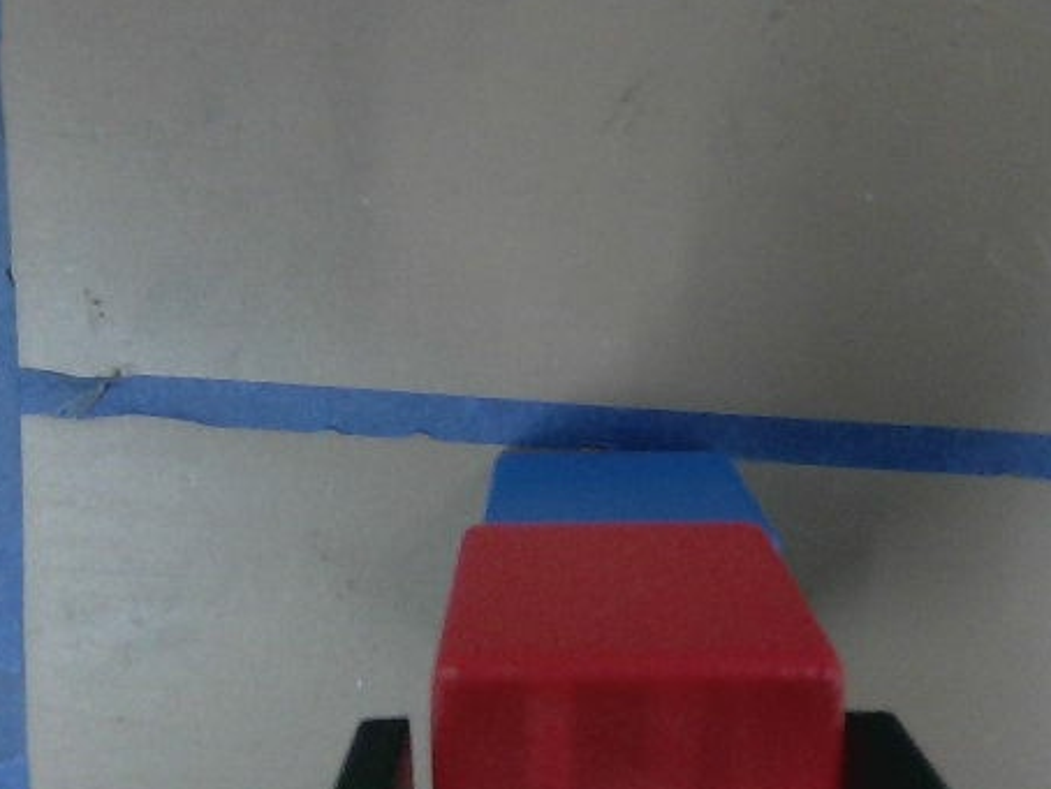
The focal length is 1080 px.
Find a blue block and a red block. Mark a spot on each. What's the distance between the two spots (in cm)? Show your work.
Blue block: at (621, 487), depth ≈ 19.6 cm
Red block: at (633, 753), depth ≈ 12.9 cm
Offset in the image plane ≈ 2.6 cm
Depth offset = 19.6 - 12.9 = 6.7 cm
Total distance = √(offset in the image plane² + depth offset²) = √(2.6² + 6.7²) = 7.2 cm
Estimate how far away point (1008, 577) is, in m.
0.23
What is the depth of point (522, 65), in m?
0.21
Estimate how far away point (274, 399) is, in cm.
21.9
